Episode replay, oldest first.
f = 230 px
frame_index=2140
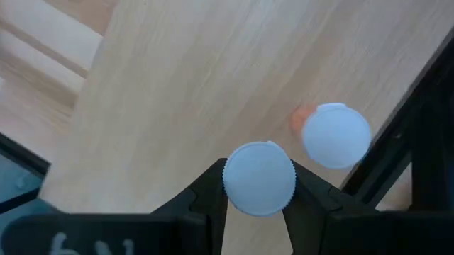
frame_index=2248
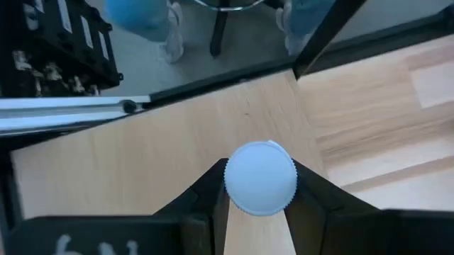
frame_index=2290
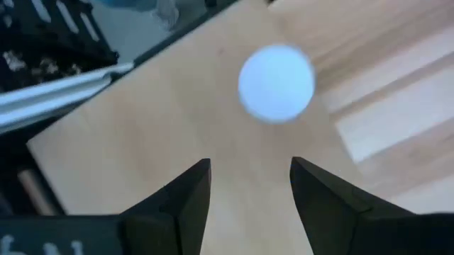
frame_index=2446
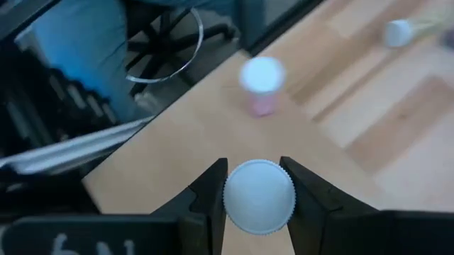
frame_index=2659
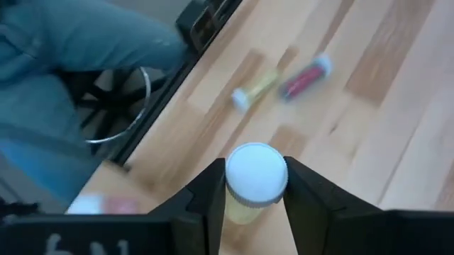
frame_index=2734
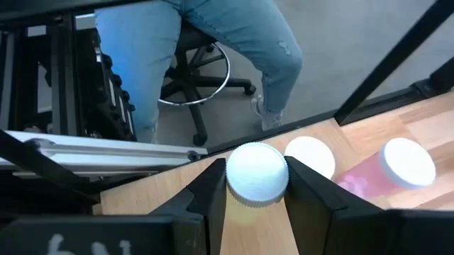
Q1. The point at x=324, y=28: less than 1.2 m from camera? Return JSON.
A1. {"answer": false}

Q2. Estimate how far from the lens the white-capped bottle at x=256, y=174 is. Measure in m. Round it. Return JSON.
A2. {"answer_m": 0.09}

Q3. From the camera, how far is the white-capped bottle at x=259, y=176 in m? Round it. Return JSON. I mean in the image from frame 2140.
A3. {"answer_m": 0.08}

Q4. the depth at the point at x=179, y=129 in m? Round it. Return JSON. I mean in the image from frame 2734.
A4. {"answer_m": 1.06}

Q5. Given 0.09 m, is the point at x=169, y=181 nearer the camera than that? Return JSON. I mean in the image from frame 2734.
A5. {"answer": false}

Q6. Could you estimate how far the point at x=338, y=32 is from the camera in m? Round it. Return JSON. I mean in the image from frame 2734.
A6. {"answer_m": 1.46}

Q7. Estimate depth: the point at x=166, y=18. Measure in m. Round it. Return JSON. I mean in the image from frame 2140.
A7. {"answer_m": 0.15}

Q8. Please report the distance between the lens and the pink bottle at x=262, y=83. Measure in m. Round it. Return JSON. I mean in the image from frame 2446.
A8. {"answer_m": 0.15}

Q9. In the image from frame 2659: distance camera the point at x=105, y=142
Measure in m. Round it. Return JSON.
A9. {"answer_m": 1.05}

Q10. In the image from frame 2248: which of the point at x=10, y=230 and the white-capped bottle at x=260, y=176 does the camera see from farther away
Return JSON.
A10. {"answer": "white-capped bottle at x=260, y=176"}

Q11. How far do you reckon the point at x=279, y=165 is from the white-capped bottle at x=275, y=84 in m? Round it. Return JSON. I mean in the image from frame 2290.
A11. {"answer_m": 0.08}

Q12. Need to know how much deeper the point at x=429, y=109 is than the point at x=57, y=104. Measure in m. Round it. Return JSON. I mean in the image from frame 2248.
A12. {"answer_m": 0.04}

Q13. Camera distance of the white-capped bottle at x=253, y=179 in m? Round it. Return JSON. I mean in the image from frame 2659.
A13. {"answer_m": 0.09}

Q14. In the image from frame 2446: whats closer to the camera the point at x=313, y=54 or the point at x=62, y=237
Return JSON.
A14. {"answer": "point at x=62, y=237"}

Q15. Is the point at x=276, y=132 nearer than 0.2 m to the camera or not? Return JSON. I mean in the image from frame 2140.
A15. {"answer": true}

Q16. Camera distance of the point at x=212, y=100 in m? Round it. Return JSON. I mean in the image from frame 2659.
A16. {"answer_m": 0.30}

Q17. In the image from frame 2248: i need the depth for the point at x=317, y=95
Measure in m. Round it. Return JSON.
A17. {"answer_m": 0.20}

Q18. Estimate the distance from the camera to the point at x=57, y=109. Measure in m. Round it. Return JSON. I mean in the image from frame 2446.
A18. {"answer_m": 0.29}

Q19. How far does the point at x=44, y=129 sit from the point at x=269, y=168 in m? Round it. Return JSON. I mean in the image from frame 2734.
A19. {"answer_m": 0.24}

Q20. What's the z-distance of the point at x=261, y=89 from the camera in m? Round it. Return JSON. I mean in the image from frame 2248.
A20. {"answer_m": 0.15}

